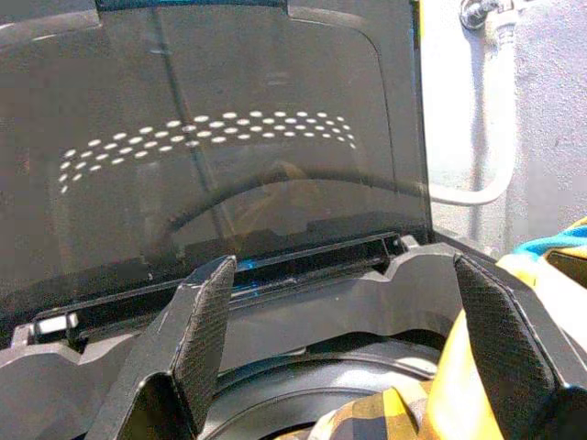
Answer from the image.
(1) At what distance from the camera does the spot at (x=492, y=26) appear? Roughly is fine.
Solution: It's 0.58 meters away.
(2) Estimate the distance that separates the spot at (x=14, y=404) and the spot at (x=302, y=195). Roughly is fine.
Solution: Straight line: 0.29 meters.
(3) Please determine how far apart the spot at (x=499, y=408) and the spot at (x=482, y=167) are. Roughly is fine.
Solution: That's roughly 0.69 meters.
